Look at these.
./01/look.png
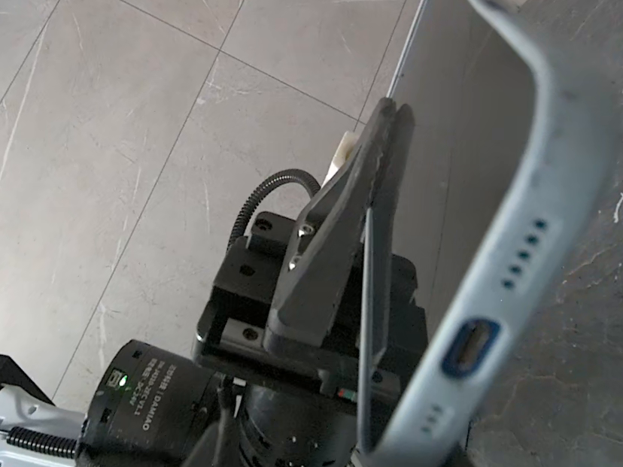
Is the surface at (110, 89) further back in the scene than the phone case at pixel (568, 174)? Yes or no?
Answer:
Yes
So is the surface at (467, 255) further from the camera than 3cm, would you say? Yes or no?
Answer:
Yes
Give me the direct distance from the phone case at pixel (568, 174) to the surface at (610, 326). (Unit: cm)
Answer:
~38.4cm
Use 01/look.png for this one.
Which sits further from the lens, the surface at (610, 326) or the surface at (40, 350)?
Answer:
The surface at (40, 350)
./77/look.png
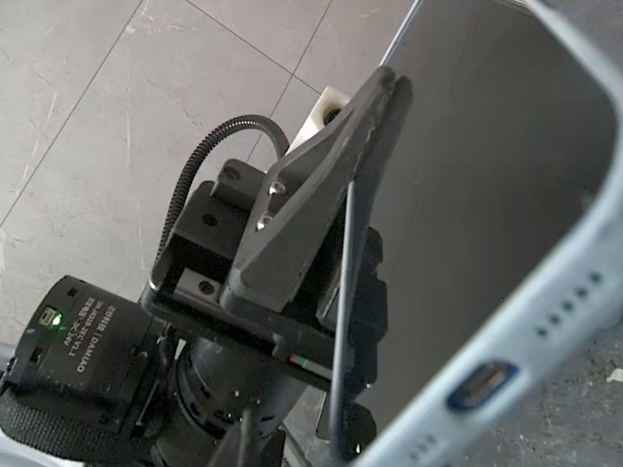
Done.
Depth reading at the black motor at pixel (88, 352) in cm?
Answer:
~22.7cm
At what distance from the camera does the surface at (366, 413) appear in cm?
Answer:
~8.3cm
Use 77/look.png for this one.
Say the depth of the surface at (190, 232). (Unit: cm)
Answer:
~19.2cm
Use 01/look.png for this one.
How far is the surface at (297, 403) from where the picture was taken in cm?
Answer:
~20.6cm
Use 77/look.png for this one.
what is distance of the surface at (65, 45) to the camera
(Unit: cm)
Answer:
~70.6cm
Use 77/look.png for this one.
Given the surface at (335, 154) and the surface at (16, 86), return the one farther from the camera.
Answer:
The surface at (16, 86)
